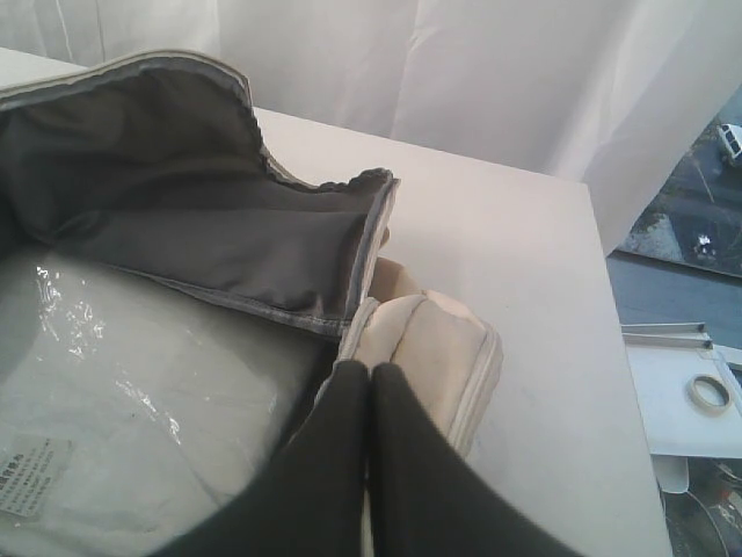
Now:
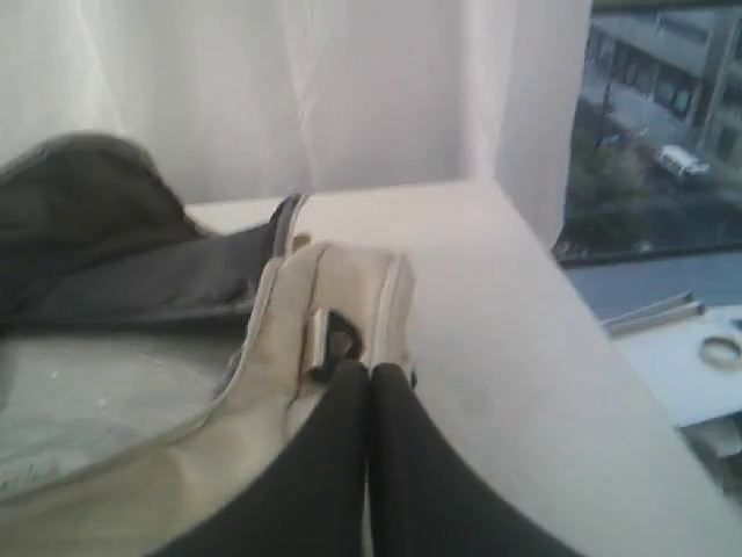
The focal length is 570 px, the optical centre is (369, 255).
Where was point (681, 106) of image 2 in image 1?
out of view
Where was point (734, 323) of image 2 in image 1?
[730, 368]
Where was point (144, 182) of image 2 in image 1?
[231, 111]
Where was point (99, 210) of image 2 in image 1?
[174, 130]
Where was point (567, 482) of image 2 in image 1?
out of view
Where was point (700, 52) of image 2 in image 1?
out of view
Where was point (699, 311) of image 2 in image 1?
[706, 345]
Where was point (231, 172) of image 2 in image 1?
[312, 77]
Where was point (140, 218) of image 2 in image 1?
[214, 144]
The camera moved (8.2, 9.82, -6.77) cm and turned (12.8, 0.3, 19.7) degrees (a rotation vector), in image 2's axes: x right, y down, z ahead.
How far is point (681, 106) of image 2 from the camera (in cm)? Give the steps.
In image 1: out of view, so can't triangulate
Estimated depth ≈ 251.1 cm
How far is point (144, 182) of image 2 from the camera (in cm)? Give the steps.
In image 1: (231, 111)
Lens distortion: small
Without the rotation = (231, 111) rotated by (-12.8, -0.3, -19.7) degrees = (213, 293)
Parallax in y = 293 - 182 = 111 px
Pixels from centre = 293 - 255 = 38 px
Depth = (focal length × move down - pixels from centre × move ahead) / parallax = (570 × 9.82 - 38 × (-6.77)) / 111 = (5597.4 - (-257.26)) / 111 = 5854.66 / 111 = 52.7 cm
